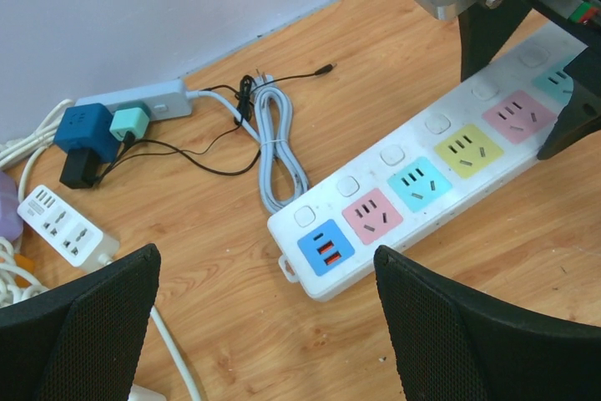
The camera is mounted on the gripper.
Fingertips: closer than 3.9 inches to the white power strip near (470, 141)? Answer yes or no.
=> no
